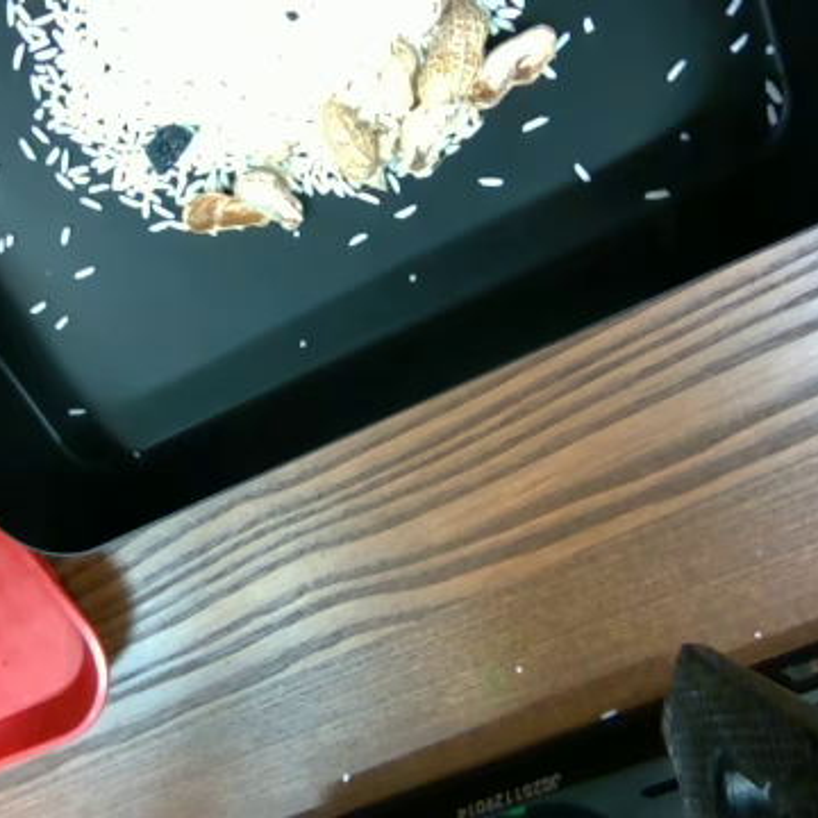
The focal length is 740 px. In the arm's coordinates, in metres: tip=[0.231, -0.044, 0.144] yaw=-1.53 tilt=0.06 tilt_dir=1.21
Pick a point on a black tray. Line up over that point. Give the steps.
Black tray: pixel (255, 339)
Spot straight below the gripper: (338, 328)
Error right in the picture ≈ -0.027 m
Error up in the picture ≈ -0.005 m
Picture right, in the arm's axes = (cos(yaw), sin(yaw)) = (cos(-1.53), sin(-1.53)) = (0.041, -0.999)
Picture up, in the arm's axes = (-sin(yaw), cos(yaw)) = (0.999, 0.041)
Move = error right · picture right + error up · picture up = -0.027 · (0.041, -0.999) + (-0.005) · (0.999, 0.041) = (-0.006, 0.027) m
Target = tip + move = (0.231, -0.044) + (-0.006, 0.027) = (0.225, -0.017) m
Length of the move = √((-0.006)² + 0.027²) = 0.028 m
Lined up before moving (within 0.02 m)? 0.028 ≥ 0.02, so no
